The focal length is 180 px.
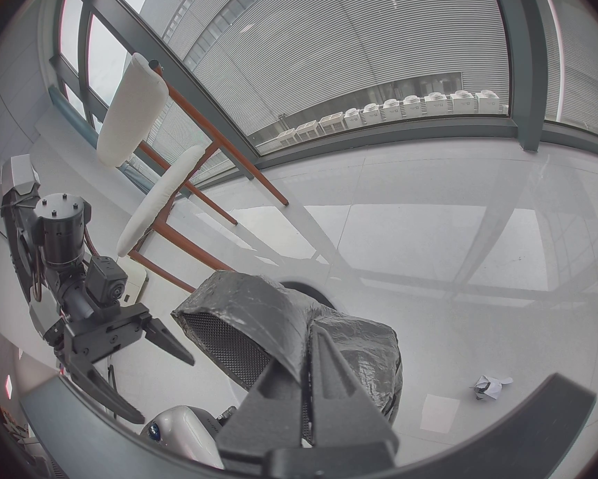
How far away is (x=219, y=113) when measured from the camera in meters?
0.883

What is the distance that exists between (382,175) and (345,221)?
22.5 cm

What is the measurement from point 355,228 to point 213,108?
1.056 metres

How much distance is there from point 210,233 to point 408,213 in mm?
1074

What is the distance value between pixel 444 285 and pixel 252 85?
1118 mm

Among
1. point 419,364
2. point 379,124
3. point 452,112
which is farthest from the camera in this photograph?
point 379,124

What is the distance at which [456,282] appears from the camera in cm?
30.4

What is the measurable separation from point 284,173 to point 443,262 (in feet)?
2.817

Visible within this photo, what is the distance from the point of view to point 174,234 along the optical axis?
0.335 meters

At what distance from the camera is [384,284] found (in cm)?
39.7

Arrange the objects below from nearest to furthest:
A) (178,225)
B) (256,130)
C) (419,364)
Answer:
(419,364), (256,130), (178,225)

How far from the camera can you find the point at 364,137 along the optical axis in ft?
2.248

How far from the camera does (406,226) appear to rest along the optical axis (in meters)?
0.437

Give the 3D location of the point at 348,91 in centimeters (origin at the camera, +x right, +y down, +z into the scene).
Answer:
(20.4, -62.1, 59.6)

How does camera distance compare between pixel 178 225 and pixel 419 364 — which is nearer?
pixel 419 364

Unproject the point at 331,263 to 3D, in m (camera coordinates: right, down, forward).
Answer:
(0.095, 0.069, 0.511)

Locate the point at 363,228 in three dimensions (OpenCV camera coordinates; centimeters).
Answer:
(19.1, -3.3, 51.2)

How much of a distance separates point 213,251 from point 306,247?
1.972 ft

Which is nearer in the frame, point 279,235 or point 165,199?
point 165,199

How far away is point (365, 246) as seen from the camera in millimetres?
478

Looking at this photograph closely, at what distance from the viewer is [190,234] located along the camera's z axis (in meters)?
1.287

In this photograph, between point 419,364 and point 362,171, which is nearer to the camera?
point 419,364

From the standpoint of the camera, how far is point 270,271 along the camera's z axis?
624mm
